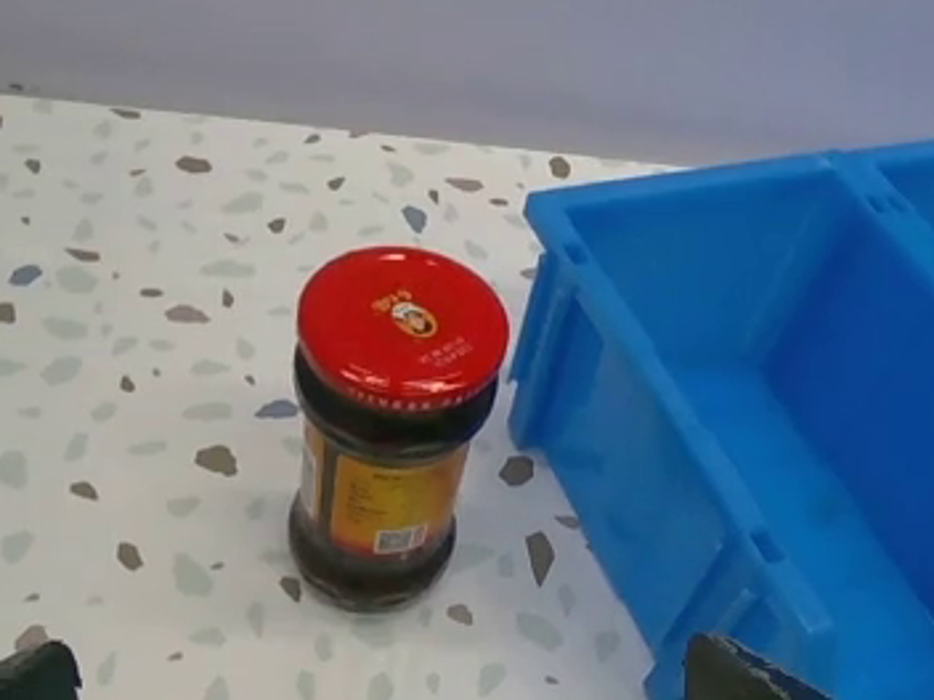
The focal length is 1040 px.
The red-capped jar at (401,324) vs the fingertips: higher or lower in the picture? Higher
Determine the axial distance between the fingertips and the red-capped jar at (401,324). About 16.7 cm
